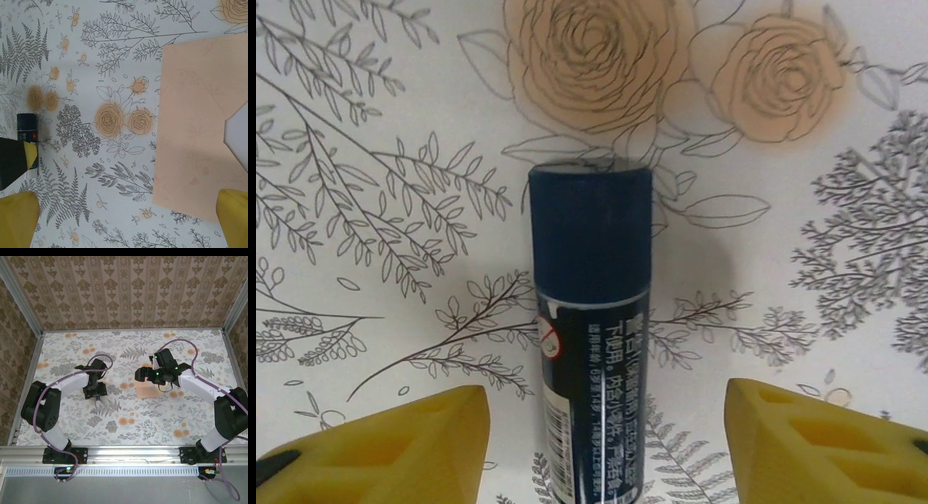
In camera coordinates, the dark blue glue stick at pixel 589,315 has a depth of 80 mm.
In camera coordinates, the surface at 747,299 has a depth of 107 mm.
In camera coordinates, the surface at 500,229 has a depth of 100 mm.
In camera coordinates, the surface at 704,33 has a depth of 87 mm.
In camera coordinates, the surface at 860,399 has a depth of 118 mm.
